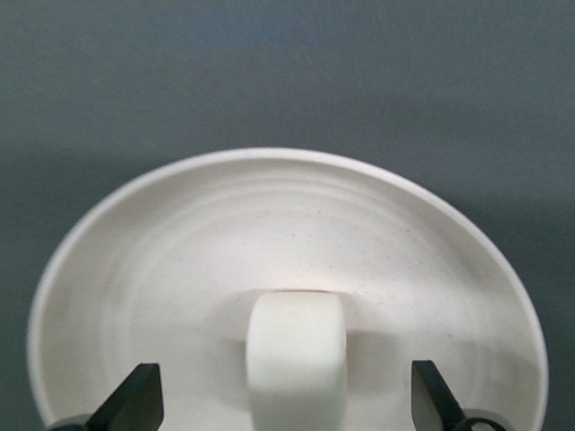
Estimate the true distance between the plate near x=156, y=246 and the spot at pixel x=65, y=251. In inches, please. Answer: 1.2 inches
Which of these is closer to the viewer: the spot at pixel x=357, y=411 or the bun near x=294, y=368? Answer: the bun near x=294, y=368
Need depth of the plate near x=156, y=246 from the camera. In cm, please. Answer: 17.0 centimeters
